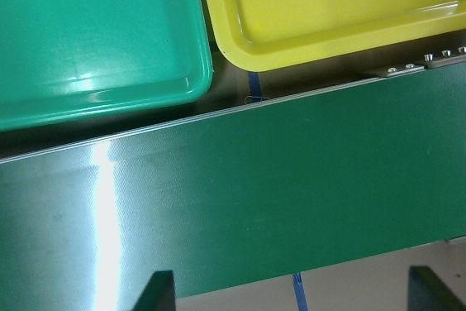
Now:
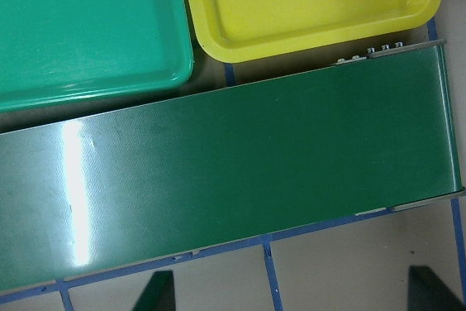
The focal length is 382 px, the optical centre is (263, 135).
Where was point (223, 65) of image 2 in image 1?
[247, 73]
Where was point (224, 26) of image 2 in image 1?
[248, 25]
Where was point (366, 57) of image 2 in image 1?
[423, 67]
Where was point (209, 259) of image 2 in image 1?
[232, 287]
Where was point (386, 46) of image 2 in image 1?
[447, 53]
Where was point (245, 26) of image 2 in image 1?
[273, 25]
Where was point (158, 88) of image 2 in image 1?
[172, 102]
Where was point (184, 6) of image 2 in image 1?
[201, 3]
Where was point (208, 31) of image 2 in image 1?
[231, 35]
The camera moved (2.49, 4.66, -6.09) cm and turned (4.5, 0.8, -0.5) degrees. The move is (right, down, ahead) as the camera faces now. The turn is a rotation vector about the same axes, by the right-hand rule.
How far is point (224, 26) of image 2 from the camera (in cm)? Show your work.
Same point in image 1: (248, 25)
Lens distortion: small
With the camera's turn undone = (248, 25) rotated by (-4.5, -0.8, 0.5) degrees = (244, 57)
Disparity in y = 57 − 26 = 31 px
Pixels from centre = 57 − 135 = -78 px
Depth = (focal length × move down − pixels from centre × move ahead) ÷ disparity = (382 × 4.66 − (-78) × (-6.09)) ÷ 31 = (1780.12 − 475.02) ÷ 31 = 1305.1 ÷ 31 = 42.1 cm
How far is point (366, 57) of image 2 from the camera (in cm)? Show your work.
Same point in image 1: (423, 67)
Lens distortion: small
With the camera's turn undone = (423, 67) rotated by (-4.5, -0.8, 0.5) degrees = (416, 99)
Disparity in x = 416 − 366 = 50 px
Pixels from centre = 416 − 263 = 153 px
Depth = (focal length × move right − pixels from centre × move ahead) ÷ disparity = (382 × 2.49 − 153 × (-6.09)) ÷ 50 = (951.18 − (-931.77)) ÷ 50 = 1882.95 ÷ 50 = 37.7 cm
